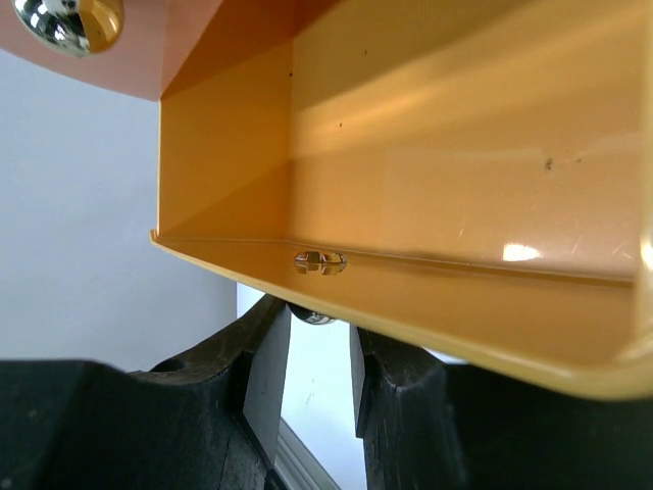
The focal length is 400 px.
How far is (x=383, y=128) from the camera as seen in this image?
0.172m

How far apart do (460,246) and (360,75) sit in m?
0.095

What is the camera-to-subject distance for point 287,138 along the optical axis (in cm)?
23.4

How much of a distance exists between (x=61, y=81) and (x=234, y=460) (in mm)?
683

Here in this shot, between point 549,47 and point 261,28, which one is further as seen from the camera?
point 261,28

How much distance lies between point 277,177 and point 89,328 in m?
0.554

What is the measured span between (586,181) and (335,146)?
0.121 meters

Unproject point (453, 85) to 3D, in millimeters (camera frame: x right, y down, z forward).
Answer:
(42, -56, 142)

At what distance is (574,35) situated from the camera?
0.108 meters

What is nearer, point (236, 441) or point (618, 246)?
point (236, 441)

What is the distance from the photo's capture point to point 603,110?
10.2 cm

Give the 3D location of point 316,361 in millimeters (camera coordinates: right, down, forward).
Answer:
(-21, 133, 444)

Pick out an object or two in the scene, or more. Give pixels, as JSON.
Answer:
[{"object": "small metal drawer knob", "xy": [312, 319]}]

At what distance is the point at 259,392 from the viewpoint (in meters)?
0.088

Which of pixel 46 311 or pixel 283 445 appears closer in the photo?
pixel 283 445

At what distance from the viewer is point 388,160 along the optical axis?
170 mm

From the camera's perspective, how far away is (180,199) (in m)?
0.207

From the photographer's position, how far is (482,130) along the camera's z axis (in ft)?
0.434
